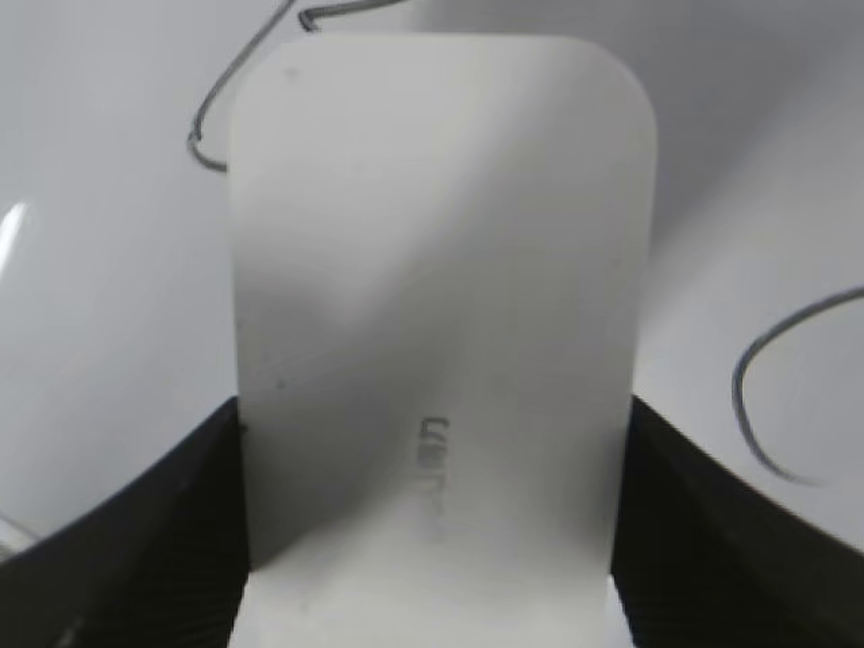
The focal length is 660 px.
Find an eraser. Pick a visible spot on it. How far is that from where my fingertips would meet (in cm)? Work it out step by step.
Where the fingertips would meet: at (428, 438), depth ≈ 12.1 cm
Eraser: at (439, 311), depth ≈ 10.5 cm
Ahead = object depth − fingertip depth = 10.5 − 12.1 = -1.6 cm
Right of the fingertips ≈ 0.2 cm
Down from the fingertips ≈ -2.4 cm
Distance = √(ahead² + right² + down²) = √((-1.6)² + 0.2² + (-2.4)²) = 2.9 cm
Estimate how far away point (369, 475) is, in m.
0.111
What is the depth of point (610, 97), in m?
0.096
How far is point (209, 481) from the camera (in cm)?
9.2
